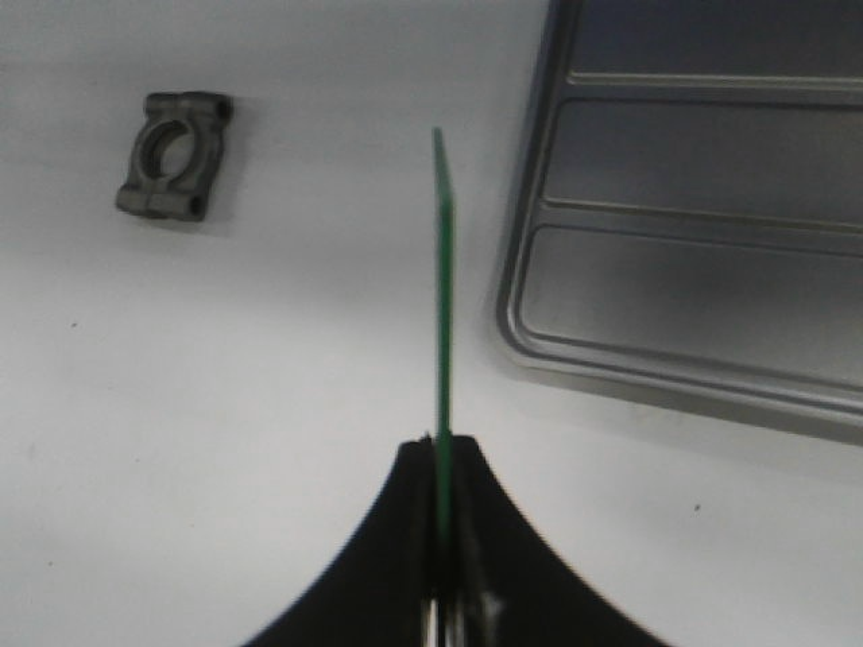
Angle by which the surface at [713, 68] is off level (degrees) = 0 degrees
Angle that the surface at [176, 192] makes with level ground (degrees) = 9 degrees
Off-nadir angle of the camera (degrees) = 22 degrees
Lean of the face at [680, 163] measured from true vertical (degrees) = 90 degrees
